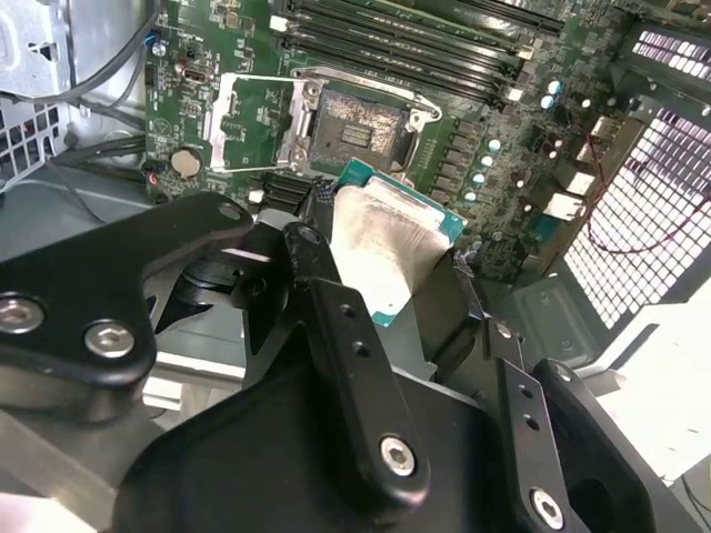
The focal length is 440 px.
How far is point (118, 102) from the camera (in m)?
0.31
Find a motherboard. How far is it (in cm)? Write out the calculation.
Location: (458, 97)
Opposite edges: (147, 141), (579, 141)
Apparent size = 579 - 147 = 432 px
Real size ≈ 30.0 cm
Depth = focal length · real size / apparent size = 440 · 30.0 / 432 = 30.6 cm
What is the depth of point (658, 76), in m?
0.23
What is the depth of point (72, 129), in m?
0.32
